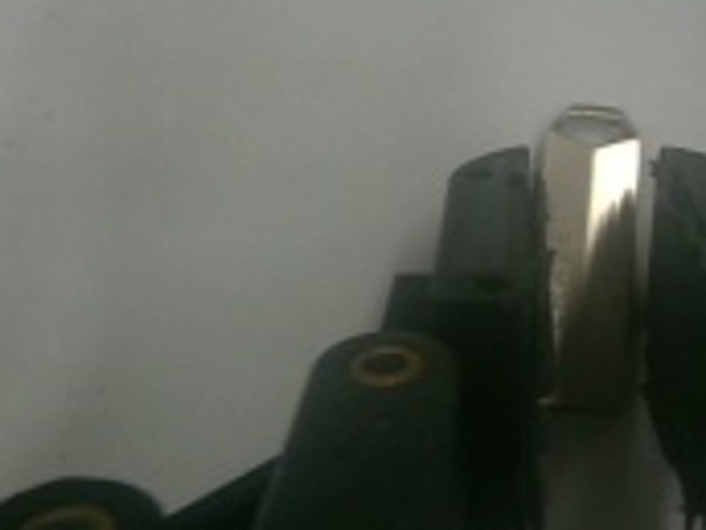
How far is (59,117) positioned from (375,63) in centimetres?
4.3

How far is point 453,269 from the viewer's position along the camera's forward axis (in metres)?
0.079

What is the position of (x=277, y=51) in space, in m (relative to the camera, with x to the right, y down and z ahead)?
(-0.010, -0.029, 0.124)

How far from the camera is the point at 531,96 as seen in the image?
0.380ft

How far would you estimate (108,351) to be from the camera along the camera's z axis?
0.380 ft

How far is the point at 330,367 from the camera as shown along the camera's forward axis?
0.238ft

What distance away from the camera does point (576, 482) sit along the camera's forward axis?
10.1cm

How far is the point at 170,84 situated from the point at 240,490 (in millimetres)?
67

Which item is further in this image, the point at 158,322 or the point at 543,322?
the point at 158,322

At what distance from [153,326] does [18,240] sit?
22 millimetres

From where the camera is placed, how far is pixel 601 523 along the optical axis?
3.97 inches

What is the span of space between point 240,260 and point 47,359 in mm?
26

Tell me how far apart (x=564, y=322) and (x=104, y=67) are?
2.89 inches

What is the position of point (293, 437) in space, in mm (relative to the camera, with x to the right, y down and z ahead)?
(-4, 12, 66)

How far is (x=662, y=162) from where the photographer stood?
91 mm

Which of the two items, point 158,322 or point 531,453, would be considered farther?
point 158,322

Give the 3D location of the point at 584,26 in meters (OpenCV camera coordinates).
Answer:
(0.032, -0.033, 0.117)

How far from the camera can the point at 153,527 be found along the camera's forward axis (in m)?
0.065

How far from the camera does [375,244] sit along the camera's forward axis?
0.114m

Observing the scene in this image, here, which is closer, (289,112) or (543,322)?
(543,322)

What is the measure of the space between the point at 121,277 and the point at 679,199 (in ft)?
0.228
